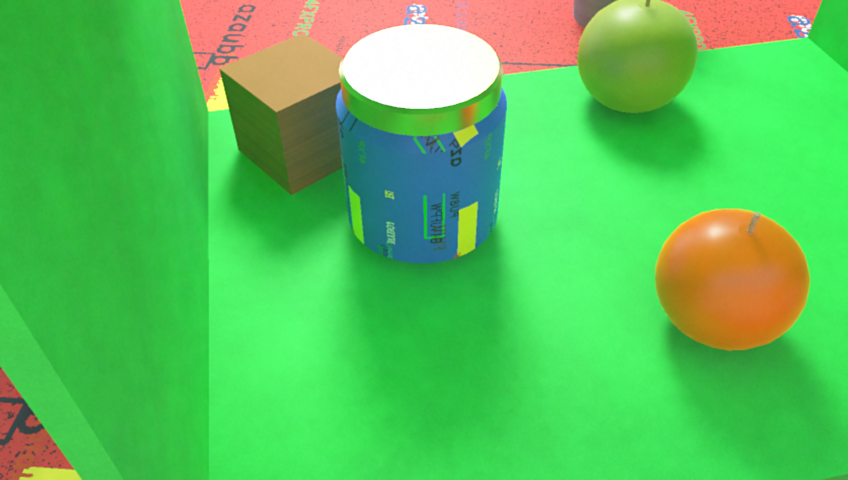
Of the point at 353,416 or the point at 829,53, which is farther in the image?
the point at 829,53

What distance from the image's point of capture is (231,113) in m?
0.421

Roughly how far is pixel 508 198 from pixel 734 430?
0.168 m

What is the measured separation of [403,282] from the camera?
1.195ft

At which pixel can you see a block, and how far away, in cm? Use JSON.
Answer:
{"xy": [287, 110], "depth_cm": 37.6}

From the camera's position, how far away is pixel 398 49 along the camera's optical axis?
1.113ft

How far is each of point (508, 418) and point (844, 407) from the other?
14.5 cm

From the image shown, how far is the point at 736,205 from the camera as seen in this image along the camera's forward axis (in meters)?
0.403

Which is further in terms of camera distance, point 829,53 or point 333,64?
point 829,53

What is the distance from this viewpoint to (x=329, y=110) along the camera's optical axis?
0.397 meters

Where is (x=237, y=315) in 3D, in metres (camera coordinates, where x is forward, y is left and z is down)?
(0.350, 0.090, 0.036)

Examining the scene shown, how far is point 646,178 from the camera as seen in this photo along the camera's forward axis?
1.377ft

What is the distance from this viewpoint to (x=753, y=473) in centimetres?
29.1

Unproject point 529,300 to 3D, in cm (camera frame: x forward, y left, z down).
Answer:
(35.5, -5.2, 3.0)

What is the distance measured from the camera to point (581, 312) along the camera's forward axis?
35.0 cm

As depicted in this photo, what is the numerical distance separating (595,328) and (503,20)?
1.027 ft

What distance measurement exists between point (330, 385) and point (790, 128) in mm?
329

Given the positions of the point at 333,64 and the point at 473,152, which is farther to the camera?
the point at 333,64
